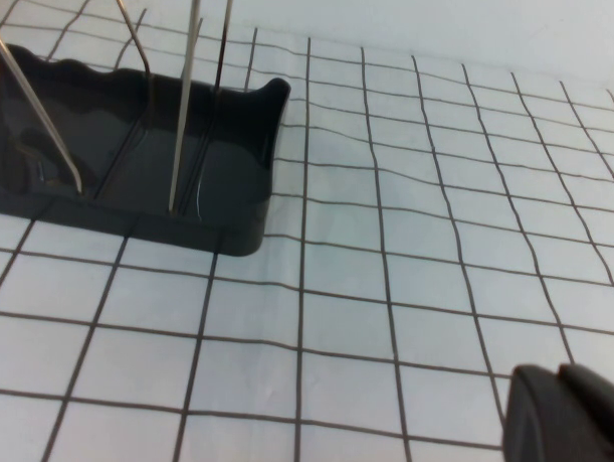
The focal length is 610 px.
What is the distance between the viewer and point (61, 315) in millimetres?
288

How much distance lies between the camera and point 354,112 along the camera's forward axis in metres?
0.481

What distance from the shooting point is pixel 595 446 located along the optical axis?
86 millimetres

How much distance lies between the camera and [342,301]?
1.074 ft

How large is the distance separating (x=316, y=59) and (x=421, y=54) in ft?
0.363

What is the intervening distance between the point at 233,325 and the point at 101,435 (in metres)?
0.080

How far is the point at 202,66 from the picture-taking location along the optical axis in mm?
492

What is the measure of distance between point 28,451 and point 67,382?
0.033 meters

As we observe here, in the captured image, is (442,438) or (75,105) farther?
(75,105)

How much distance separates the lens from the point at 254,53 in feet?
1.717

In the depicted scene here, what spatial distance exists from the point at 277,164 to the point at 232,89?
0.097m

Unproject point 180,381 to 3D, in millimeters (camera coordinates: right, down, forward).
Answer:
(-57, 68, 273)

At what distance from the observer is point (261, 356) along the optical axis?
291 mm

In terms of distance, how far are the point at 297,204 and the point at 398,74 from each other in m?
0.217

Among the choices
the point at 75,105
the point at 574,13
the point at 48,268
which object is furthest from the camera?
the point at 574,13

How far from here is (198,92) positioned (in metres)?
0.432

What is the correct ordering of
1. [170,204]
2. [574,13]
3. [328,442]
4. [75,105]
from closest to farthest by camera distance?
[328,442] < [170,204] < [75,105] < [574,13]

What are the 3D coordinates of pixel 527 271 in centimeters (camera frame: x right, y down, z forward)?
(13.5, 2.5, 37.5)

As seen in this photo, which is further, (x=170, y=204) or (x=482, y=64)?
(x=482, y=64)

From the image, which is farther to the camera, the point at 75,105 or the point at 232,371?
the point at 75,105

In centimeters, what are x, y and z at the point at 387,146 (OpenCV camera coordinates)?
(5.9, -6.2, 45.2)

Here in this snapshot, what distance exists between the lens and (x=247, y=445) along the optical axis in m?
0.256

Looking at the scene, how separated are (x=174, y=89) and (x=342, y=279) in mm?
193
